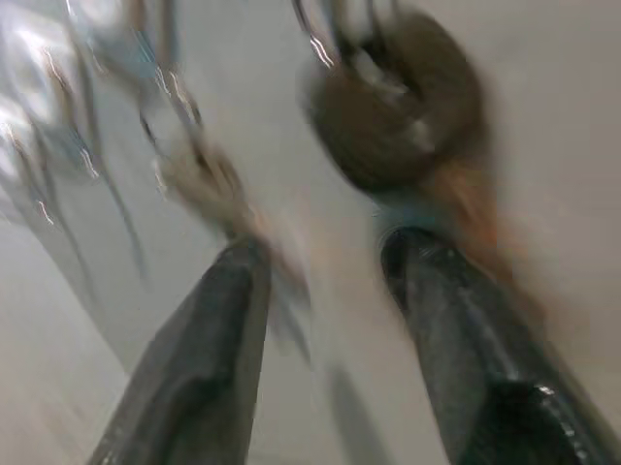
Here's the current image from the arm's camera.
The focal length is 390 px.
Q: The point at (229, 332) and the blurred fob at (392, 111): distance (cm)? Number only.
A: 5.3
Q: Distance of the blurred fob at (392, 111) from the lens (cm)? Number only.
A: 7.9
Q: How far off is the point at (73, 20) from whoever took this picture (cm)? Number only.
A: 13.1
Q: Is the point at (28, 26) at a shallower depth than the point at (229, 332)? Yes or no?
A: no
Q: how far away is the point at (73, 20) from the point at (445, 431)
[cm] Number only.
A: 16.1
